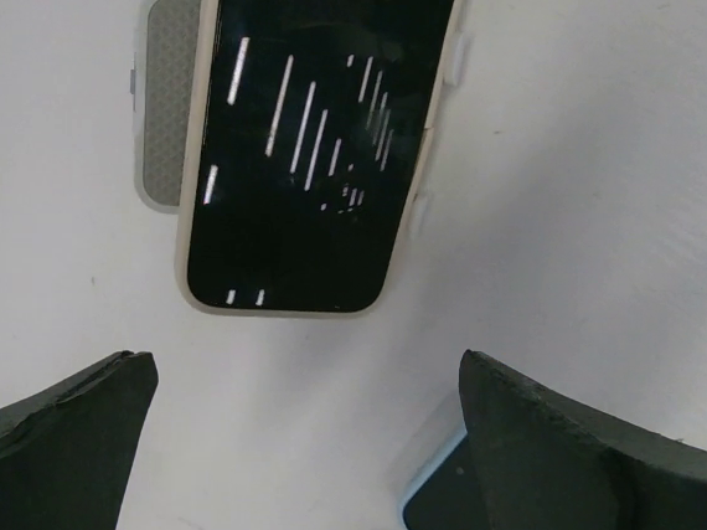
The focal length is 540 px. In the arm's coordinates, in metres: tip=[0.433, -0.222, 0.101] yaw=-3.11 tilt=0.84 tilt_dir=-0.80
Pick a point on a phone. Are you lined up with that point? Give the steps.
Phone: at (320, 66)
Going straight down, the gripper lands at: (416, 304)
Offset right in the image ≈ -0.014 m
Offset up in the image ≈ 0.080 m
Image right, in the arm's axes = (cos(yaw), sin(yaw)) = (cos(-3.11), sin(-3.11)) = (-1.000, -0.032)
Image up, in the arm's axes = (-sin(yaw), cos(yaw)) = (0.032, -1.000)
Move = offset right * image right + offset up * image up = -0.014 * (-1.000, -0.032) + 0.080 * (0.032, -1.000) = (0.017, -0.080) m
Goal = tip + move = (0.433, -0.222) + (0.017, -0.080) = (0.450, -0.302) m
Distance to move = sqrt(0.017^2 + (-0.080)^2) = 0.082 m
Lined up (within 0.02 m)? 0.082 >= 0.02, so no
